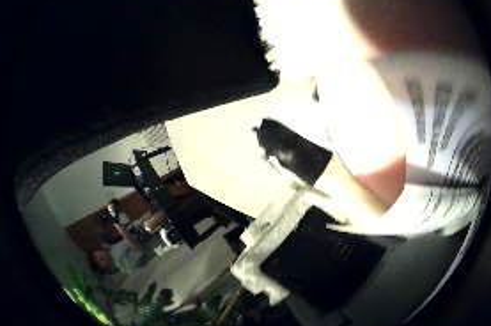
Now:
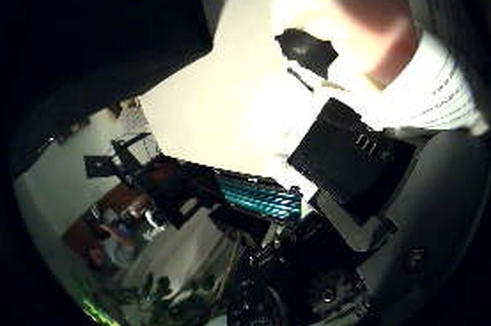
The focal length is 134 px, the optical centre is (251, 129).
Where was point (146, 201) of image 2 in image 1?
[162, 218]
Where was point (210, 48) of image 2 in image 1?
[270, 84]
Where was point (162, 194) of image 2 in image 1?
[179, 214]
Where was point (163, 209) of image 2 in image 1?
[178, 228]
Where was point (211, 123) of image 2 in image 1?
[257, 175]
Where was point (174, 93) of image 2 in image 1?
[209, 129]
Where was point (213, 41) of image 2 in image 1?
[274, 74]
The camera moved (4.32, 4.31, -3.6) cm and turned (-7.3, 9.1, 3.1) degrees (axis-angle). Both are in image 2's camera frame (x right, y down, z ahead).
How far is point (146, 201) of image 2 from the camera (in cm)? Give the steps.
Same point in image 1: (162, 218)
Lens distortion: too large to triangulate
Depth by eye ~ 55.5 cm
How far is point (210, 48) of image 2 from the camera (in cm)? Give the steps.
Same point in image 1: (270, 84)
Lens distortion: too large to triangulate
Depth by eye ~ 13.3 cm
